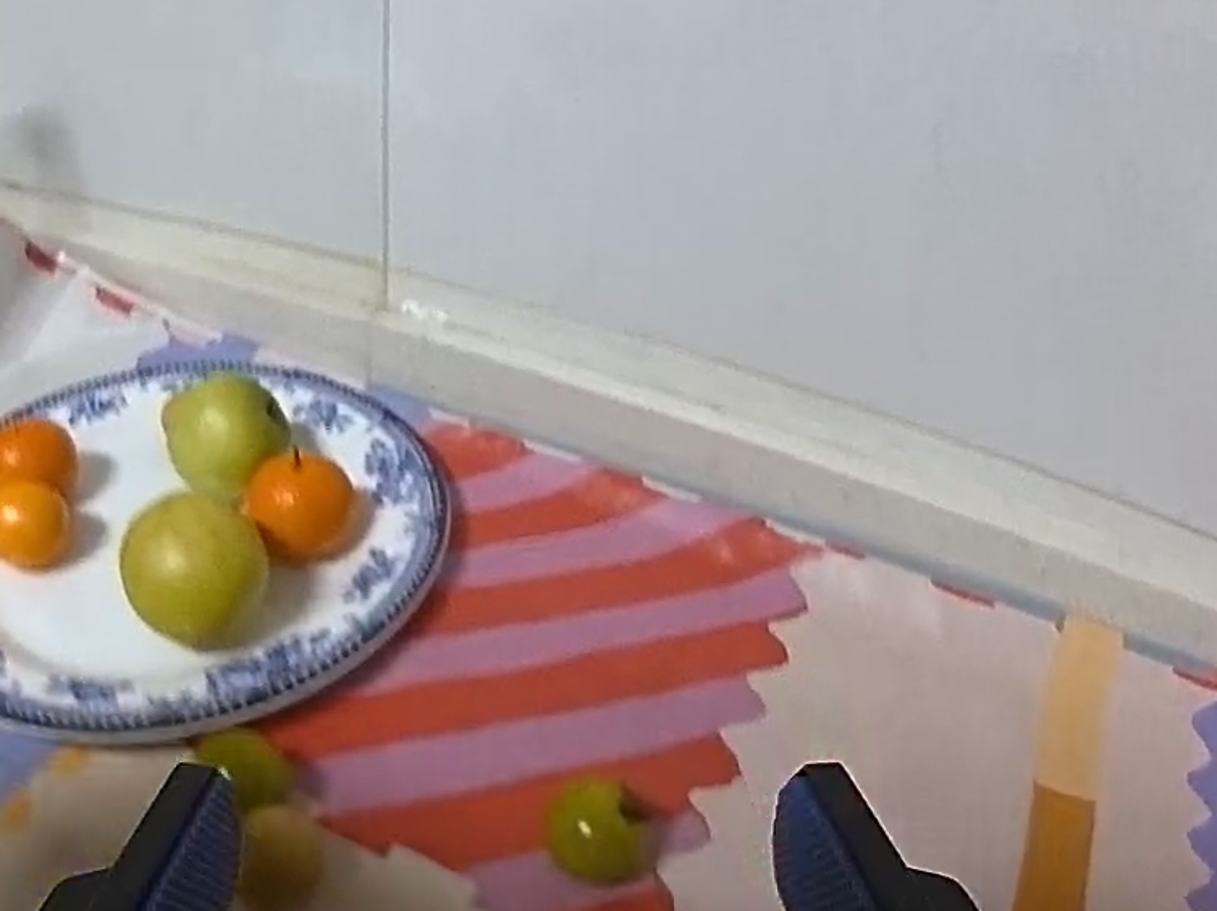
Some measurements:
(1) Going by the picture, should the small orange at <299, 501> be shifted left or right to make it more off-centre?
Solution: Left
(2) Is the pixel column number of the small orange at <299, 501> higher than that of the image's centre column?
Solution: No
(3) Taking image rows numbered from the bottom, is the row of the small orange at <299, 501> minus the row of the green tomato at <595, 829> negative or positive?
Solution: Positive
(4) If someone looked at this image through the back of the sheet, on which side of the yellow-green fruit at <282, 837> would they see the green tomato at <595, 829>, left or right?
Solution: Left
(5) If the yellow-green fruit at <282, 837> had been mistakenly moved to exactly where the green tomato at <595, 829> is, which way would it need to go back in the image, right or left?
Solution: Left
